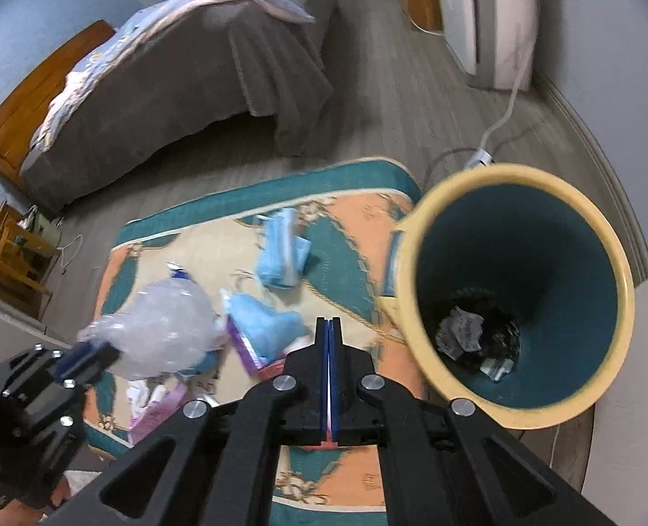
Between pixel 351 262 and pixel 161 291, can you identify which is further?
pixel 351 262

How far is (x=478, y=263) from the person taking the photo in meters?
0.36

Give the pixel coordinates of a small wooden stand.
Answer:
(14, 253)

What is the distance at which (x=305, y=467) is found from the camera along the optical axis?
20.0 cm

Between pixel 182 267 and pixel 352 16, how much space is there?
6.230 feet

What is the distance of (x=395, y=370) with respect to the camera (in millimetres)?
221

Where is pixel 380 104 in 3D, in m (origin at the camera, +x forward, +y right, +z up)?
(0.753, 0.171, 0.481)

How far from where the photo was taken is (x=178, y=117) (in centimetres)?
69.1

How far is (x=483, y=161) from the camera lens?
47.3cm

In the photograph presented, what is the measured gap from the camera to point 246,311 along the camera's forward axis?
0.25 meters

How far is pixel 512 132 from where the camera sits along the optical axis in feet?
1.90

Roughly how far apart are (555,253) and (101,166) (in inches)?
57.87

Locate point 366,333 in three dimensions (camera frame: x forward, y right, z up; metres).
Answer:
(0.241, 0.037, -0.062)

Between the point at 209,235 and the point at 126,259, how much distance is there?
0.639 feet

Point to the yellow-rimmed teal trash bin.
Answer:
(618, 280)

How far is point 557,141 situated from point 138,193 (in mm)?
1450

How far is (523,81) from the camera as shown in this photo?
599mm

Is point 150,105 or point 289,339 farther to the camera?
point 150,105
